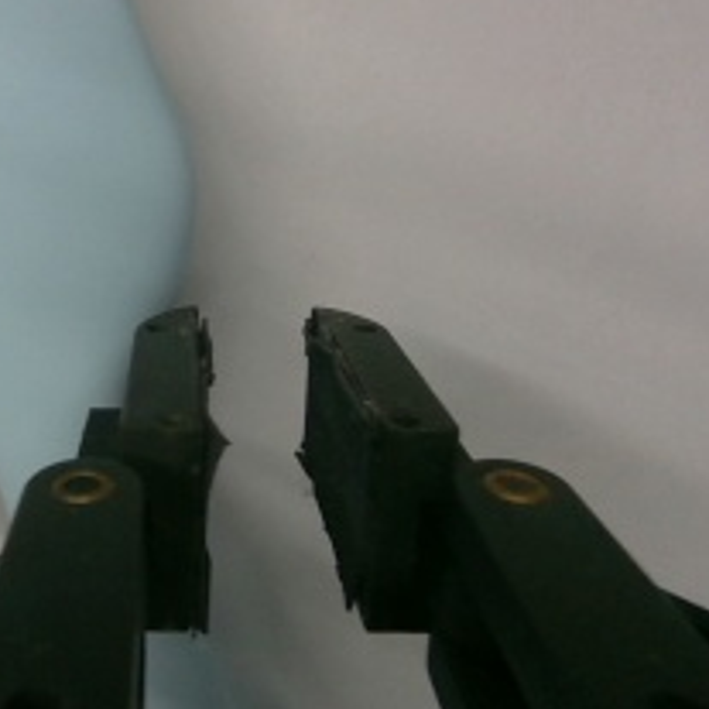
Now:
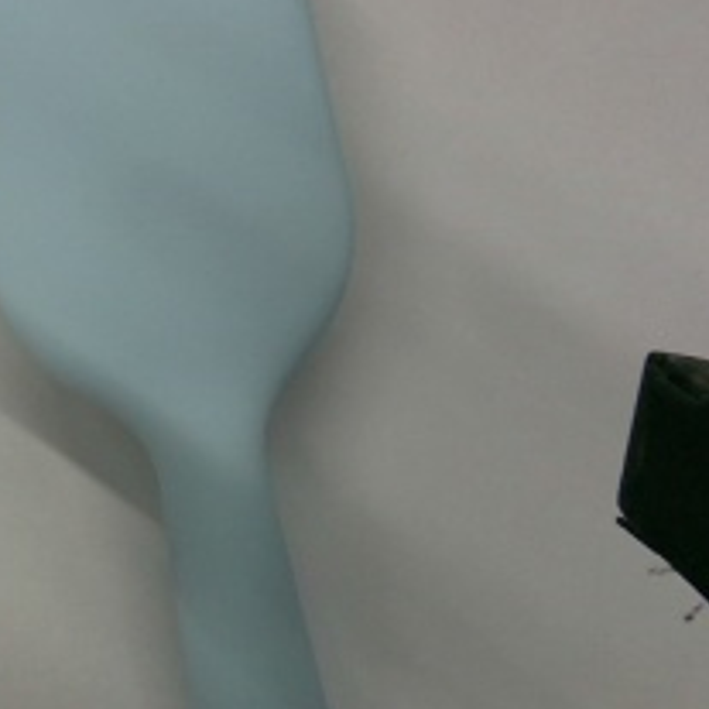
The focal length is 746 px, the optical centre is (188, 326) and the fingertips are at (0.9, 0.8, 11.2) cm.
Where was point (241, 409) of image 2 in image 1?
[73, 389]
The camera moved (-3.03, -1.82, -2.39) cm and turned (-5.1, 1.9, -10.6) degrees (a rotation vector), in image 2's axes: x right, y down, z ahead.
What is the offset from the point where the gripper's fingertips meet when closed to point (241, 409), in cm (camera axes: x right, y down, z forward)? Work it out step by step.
Same point in image 1: (73, 389)
Lens distortion: small
Without the rotation = (73, 389) rotated by (5.1, -1.9, 10.6) degrees = (44, 298)
Parallax in x = 44 - 241 = -197 px
Pixels from centre = 44 - 188 = -144 px
Depth = (focal length * move right - pixels from centre * move ahead) / parallax = (746 * (-3.03) - (-144) * (-2.39)) / (-197) = (-2260.38 - 344.16) / (-197) = -2604.54 / (-197) = 13.2 cm
Right of the camera = (x - centre x) * depth / focal length = (241 - 188) * 13.2 / 746 = 0.9 cm
Down from the camera = (y - centre y) * depth / focal length = (409 - 326) * 13.2 / 746 = 1.5 cm
Offset = (right, down, depth) - fingertips = (0.9, 1.5, 13.2) - (0.9, 0.8, 11.2) = (0.0, 0.7, 2.0) cm
Is that point where the fingertips would close? no
